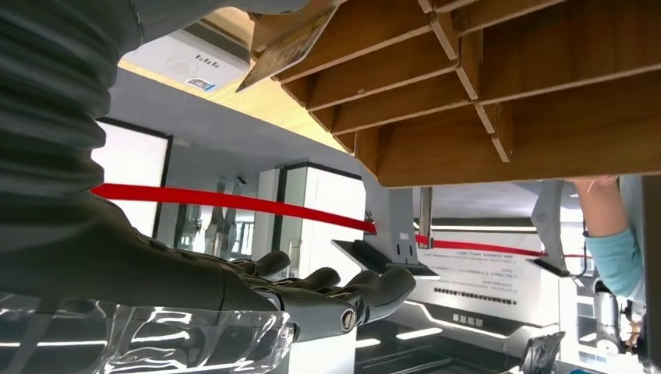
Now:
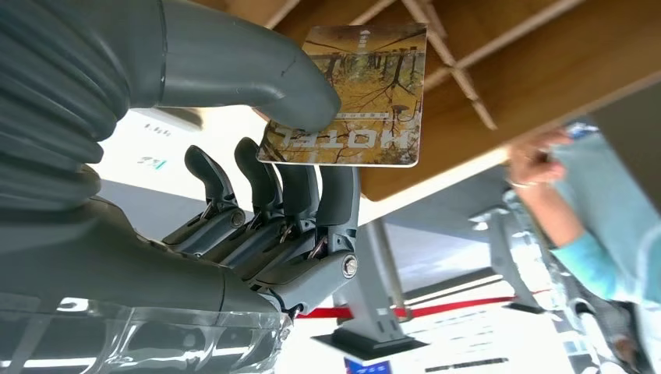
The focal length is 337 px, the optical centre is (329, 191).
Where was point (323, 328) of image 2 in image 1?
[345, 235]
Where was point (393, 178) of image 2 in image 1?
[406, 170]
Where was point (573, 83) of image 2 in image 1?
[600, 150]
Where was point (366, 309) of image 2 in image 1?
[390, 230]
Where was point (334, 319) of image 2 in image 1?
[358, 231]
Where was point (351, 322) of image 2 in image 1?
[372, 238]
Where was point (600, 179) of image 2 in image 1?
out of view
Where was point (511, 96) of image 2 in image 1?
[537, 138]
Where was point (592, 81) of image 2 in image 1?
[619, 156]
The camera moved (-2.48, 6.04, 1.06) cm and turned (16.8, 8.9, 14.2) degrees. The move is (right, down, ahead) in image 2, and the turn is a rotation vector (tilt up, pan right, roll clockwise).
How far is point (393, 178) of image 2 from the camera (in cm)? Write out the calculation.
Same point in image 1: (406, 170)
Lens distortion: small
Without the rotation = (406, 170) rotated by (-16.8, -8.9, -14.2) degrees = (358, 257)
Disparity in y = 257 - 178 = 79 px
Pixels from centre = 257 - 191 = 66 px
Depth = (focal length * move down - pixels from centre * move ahead) / disparity = (337 * 6.04 - 66 * 1.06) / 79 = (2035.48 - 69.96) / 79 = 1965.52 / 79 = 24.9 cm
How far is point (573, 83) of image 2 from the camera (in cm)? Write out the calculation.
Same point in image 1: (600, 150)
Lens distortion: small
Without the rotation = (600, 150) rotated by (-16.8, -8.9, -14.2) degrees = (515, 196)
Disparity in y = 196 - 83 = 113 px
Pixels from centre = 196 - 191 = 5 px
Depth = (focal length * move down - pixels from centre * move ahead) / disparity = (337 * 6.04 - 5 * 1.06) / 113 = (2035.48 - 5.3) / 113 = 2030.18 / 113 = 18.0 cm
